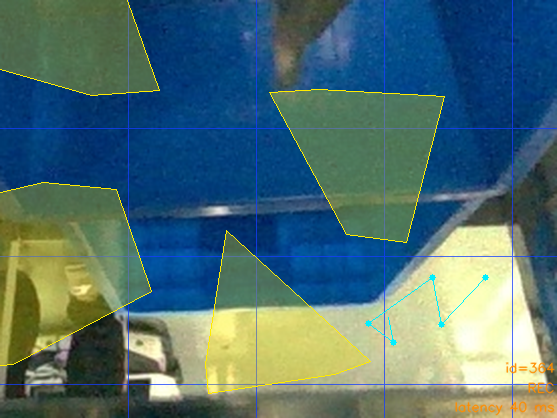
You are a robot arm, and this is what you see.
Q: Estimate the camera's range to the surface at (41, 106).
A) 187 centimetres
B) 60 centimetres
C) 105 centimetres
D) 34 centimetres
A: B
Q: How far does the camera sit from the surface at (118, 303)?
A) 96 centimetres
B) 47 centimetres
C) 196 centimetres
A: A
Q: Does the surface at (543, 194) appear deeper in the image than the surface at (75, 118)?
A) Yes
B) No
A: A
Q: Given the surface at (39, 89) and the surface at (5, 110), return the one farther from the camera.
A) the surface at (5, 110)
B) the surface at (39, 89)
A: B
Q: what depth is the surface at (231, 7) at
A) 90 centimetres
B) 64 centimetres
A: B
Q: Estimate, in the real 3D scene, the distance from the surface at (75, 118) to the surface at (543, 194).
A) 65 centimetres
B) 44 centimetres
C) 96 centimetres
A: A
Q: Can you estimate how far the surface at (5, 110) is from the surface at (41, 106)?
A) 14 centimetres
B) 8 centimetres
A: B
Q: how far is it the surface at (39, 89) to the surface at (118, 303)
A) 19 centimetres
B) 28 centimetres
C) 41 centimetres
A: C
